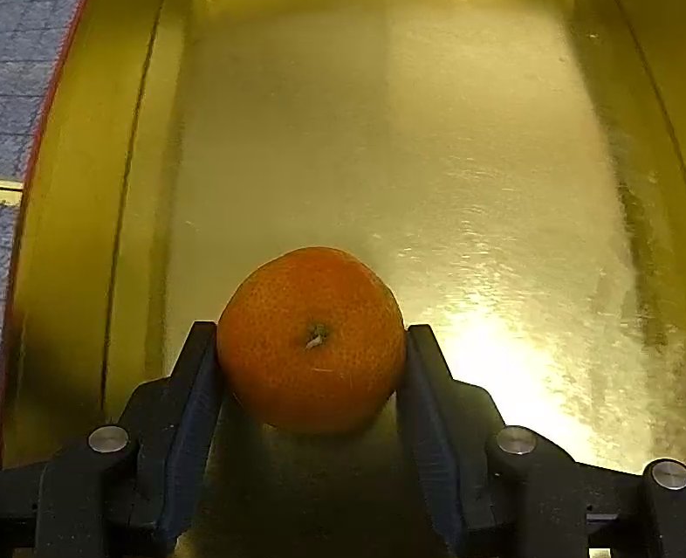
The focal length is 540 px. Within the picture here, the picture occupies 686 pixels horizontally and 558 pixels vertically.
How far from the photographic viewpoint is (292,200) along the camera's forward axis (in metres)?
0.147

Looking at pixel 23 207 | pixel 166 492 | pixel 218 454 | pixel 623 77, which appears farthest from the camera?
pixel 623 77

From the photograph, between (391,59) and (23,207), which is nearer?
(23,207)

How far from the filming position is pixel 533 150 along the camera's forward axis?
0.150 meters

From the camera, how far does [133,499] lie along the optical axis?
6.9 centimetres

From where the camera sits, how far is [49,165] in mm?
102

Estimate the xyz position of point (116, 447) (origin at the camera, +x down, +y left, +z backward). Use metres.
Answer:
(0.027, 0.034, -0.074)

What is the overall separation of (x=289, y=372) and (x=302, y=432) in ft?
0.055

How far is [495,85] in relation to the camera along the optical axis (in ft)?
0.515

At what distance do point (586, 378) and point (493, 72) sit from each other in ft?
0.323

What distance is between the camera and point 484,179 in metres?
0.148

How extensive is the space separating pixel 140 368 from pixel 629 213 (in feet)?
0.478

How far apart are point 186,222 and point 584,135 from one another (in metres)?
0.124

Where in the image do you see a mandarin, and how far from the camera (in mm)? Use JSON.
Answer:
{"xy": [312, 341], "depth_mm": 99}

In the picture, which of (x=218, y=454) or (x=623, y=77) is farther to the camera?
(x=623, y=77)

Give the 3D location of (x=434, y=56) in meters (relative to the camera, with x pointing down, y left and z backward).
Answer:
(-0.071, -0.030, -0.161)

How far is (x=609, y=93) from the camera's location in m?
0.156

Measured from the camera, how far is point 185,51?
0.163 meters
